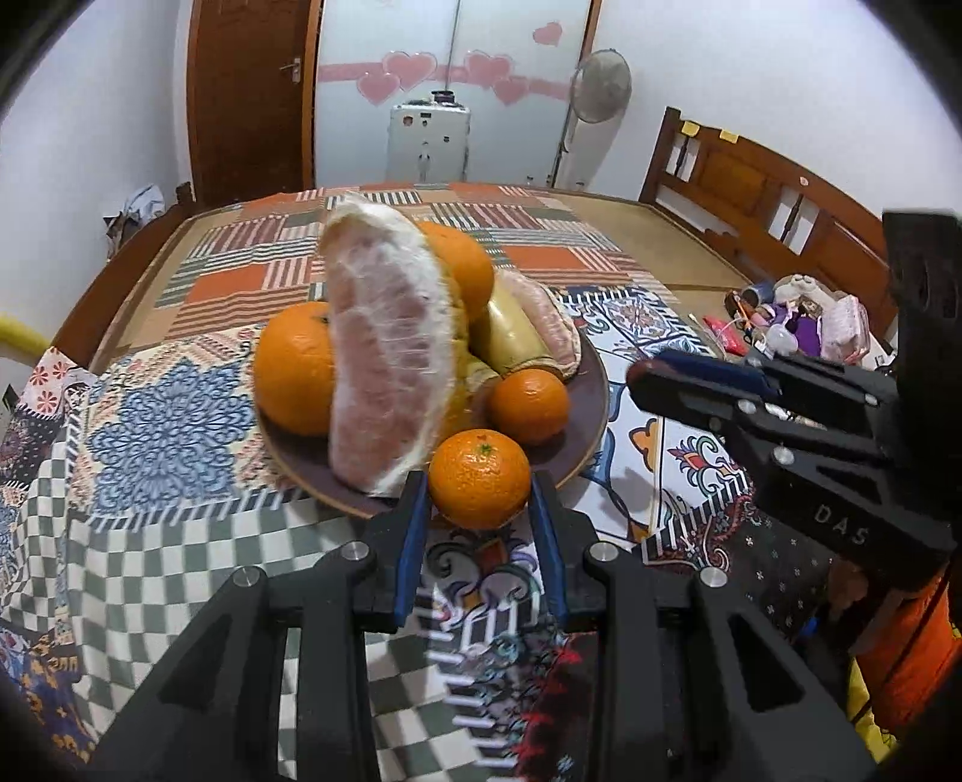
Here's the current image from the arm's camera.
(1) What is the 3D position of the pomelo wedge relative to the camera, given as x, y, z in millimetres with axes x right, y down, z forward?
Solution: (-32, -9, 125)
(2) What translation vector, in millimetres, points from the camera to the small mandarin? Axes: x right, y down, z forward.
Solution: (-1, 26, 103)
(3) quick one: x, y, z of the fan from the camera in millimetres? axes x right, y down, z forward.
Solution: (532, -1373, 1193)
